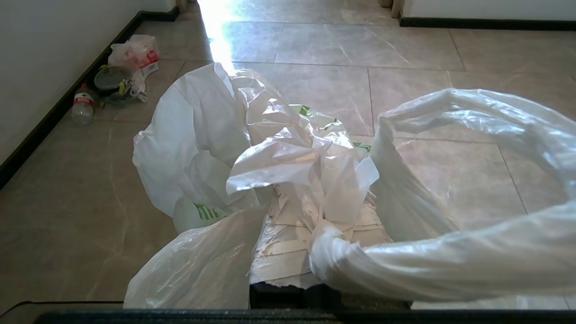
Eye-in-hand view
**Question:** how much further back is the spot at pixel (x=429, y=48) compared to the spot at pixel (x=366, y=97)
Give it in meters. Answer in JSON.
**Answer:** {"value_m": 0.20}

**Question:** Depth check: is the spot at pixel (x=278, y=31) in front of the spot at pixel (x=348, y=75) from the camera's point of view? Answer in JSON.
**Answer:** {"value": false}

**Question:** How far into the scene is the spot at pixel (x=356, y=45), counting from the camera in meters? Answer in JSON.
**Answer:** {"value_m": 1.36}

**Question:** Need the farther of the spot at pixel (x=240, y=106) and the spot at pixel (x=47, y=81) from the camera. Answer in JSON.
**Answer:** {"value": "spot at pixel (x=47, y=81)"}

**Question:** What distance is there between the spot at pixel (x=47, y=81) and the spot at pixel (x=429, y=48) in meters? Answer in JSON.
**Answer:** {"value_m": 1.56}

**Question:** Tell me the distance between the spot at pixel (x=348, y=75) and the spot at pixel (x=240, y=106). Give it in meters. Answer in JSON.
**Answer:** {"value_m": 1.12}

